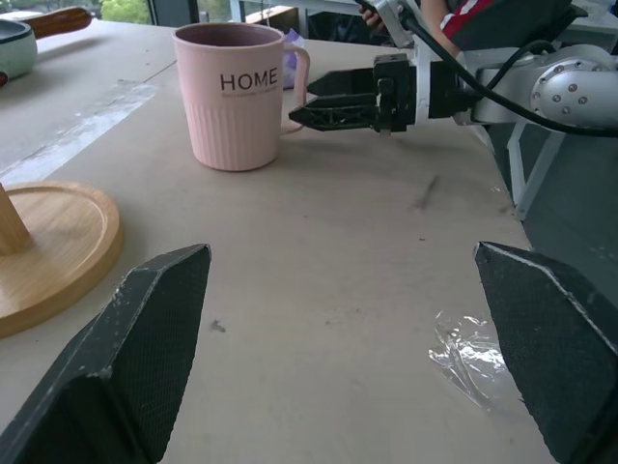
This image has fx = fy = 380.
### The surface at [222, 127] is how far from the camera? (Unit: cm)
28.9 cm.

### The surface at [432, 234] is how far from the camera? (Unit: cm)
26.9 cm.

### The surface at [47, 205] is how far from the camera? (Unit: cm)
25.7 cm.

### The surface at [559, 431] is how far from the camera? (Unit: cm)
6.8 cm.

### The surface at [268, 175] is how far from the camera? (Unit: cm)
31.8 cm.

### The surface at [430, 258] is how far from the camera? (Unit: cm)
25.0 cm.

